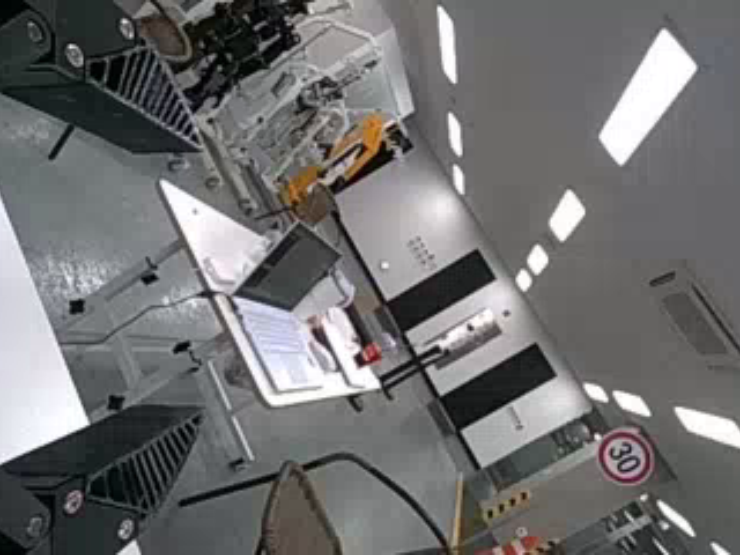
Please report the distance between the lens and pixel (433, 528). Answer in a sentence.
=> The camera sees pixel (433, 528) at a depth of 1.66m.
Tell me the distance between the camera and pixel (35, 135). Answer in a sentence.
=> The camera's distance to pixel (35, 135) comes out to 2.17m.
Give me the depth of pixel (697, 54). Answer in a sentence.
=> Pixel (697, 54) lies at roughly 2.33m from the camera.
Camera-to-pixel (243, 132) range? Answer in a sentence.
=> The estimated depth of pixel (243, 132) from the camera is 4.95m.
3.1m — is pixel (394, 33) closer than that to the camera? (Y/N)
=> N
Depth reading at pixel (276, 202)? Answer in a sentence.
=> The depth of pixel (276, 202) is 5.79m.
